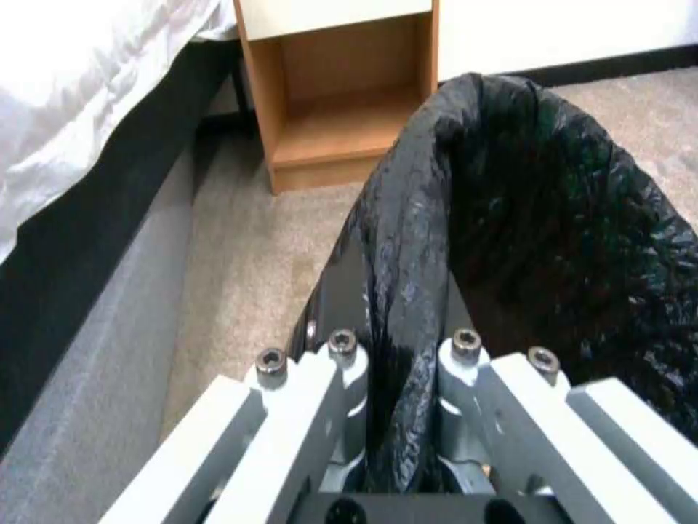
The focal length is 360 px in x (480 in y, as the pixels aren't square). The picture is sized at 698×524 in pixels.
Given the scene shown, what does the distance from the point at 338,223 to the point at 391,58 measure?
45.8cm

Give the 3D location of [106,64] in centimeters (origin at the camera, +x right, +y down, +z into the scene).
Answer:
(-26.0, -15.8, 37.8)

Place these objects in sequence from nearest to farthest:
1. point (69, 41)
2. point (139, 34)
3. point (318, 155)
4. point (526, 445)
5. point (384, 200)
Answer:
point (526, 445), point (384, 200), point (69, 41), point (139, 34), point (318, 155)

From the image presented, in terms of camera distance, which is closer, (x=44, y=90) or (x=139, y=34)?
(x=44, y=90)

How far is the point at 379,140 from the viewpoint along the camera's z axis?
84.5 centimetres

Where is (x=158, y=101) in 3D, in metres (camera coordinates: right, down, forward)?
(-0.290, -0.182, 0.538)

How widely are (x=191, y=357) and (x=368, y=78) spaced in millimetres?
759

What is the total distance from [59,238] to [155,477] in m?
0.387

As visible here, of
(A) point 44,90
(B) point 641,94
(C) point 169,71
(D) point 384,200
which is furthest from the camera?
(B) point 641,94

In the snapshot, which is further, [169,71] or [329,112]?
[329,112]

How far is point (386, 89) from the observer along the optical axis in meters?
1.019

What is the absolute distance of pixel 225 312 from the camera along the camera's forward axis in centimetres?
65.9

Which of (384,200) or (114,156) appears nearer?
(384,200)

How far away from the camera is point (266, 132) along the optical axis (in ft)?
2.658

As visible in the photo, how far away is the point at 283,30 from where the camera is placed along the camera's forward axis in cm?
70.3

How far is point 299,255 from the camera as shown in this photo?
28.91 inches

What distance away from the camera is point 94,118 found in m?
0.358

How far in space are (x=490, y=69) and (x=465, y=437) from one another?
1.115m

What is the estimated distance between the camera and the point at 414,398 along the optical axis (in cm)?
9.3

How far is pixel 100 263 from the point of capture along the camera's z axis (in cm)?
42.4

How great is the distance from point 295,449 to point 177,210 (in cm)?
75.4

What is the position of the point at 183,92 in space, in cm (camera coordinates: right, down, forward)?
(-29.5, -22.6, 63.3)

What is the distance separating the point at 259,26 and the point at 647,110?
3.175 ft
